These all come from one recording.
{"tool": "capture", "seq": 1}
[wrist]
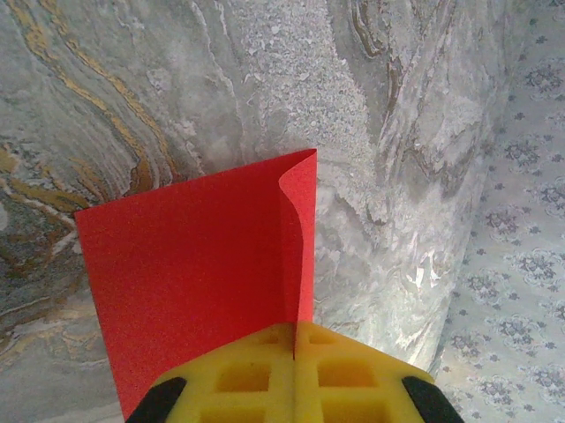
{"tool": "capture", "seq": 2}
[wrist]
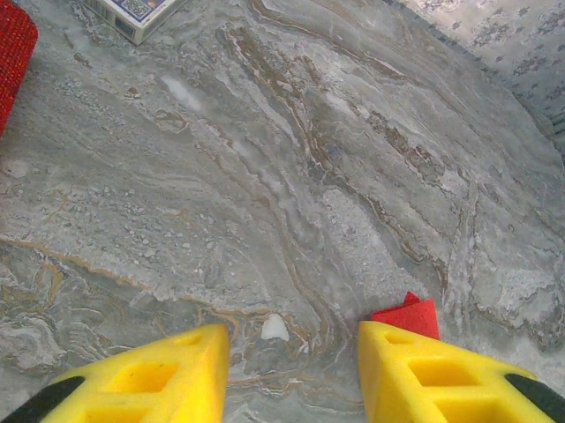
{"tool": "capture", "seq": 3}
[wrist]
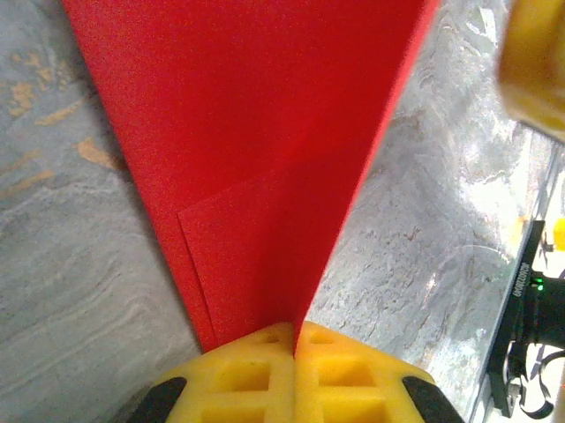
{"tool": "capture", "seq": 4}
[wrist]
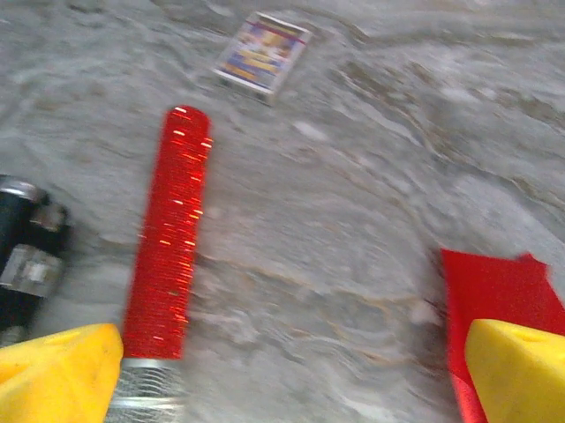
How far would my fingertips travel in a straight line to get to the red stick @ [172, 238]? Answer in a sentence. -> The distance from the fingertips to the red stick @ [172, 238] is 160 millimeters.
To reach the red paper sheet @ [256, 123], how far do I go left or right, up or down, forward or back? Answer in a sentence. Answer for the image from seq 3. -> The TCP reaches the red paper sheet @ [256, 123] after a tool-frame translation of 9 millimeters left, 55 millimeters up and 14 millimeters forward.
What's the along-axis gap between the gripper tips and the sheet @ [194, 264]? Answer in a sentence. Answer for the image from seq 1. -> The approach depth from the fingertips to the sheet @ [194, 264] is about 23 millimeters.
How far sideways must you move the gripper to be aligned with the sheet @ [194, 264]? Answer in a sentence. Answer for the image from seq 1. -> Measured sideways from the fingers, the position of the sheet @ [194, 264] is 31 millimeters left.
